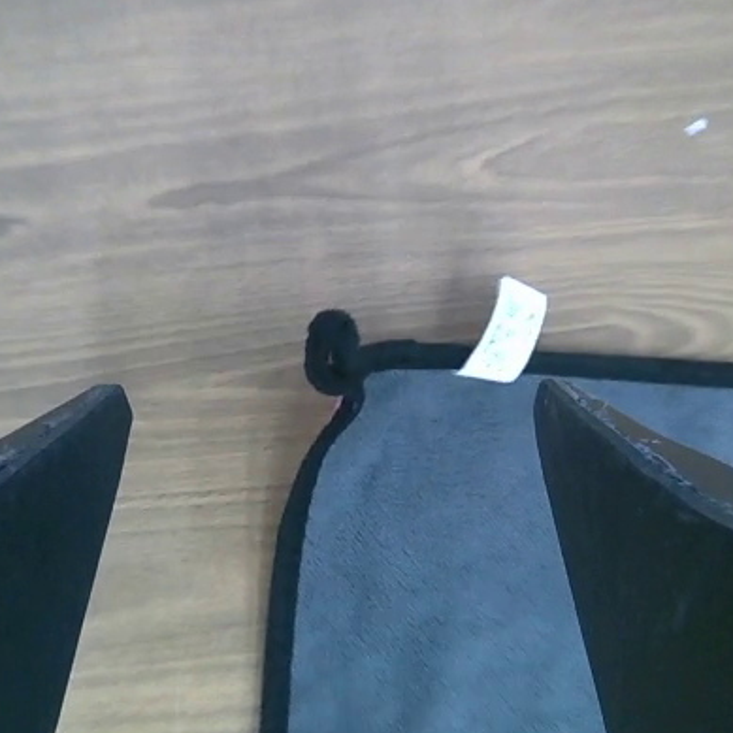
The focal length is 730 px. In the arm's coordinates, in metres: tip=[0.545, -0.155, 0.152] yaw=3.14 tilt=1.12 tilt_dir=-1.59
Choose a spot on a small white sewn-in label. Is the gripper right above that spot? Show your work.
Small white sewn-in label: at (505, 347)
Going straight down, the gripper lands at: (326, 431)
Offset right in the picture ≈ 0.067 m
Offset up in the picture ≈ 0.029 m
Picture right, in the arm's axes = (cos(yaw), sin(yaw)) = (cos(3.14), sin(3.14)) = (-1.000, 0.002)
Picture up, in the arm's axes = (-sin(yaw), cos(yaw)) = (-0.002, -1.000)
Move = offset right × picture right + offset up × picture up = 0.067 × (-1.000, 0.002) + 0.029 × (-0.002, -1.000) = (-0.067, -0.029) m
Goal = tip + move = (0.545, -0.155) + (-0.067, -0.029) = (0.478, -0.184) m
Distance to move = √((-0.067)² + (-0.029)²) = 0.073 m
Lined up (within 0.02 m)? 0.073 ≥ 0.02, so no
